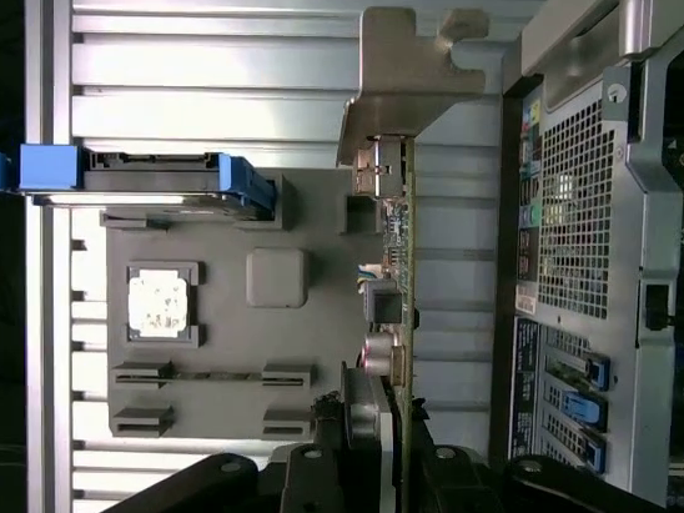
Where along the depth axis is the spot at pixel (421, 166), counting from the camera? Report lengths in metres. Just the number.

0.38

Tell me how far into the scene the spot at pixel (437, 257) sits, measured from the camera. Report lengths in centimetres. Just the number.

38

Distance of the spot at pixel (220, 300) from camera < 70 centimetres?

yes

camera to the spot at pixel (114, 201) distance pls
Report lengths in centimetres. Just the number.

23

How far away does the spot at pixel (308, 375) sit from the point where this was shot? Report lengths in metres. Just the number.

0.35

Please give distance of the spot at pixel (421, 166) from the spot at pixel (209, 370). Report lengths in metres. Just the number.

0.23

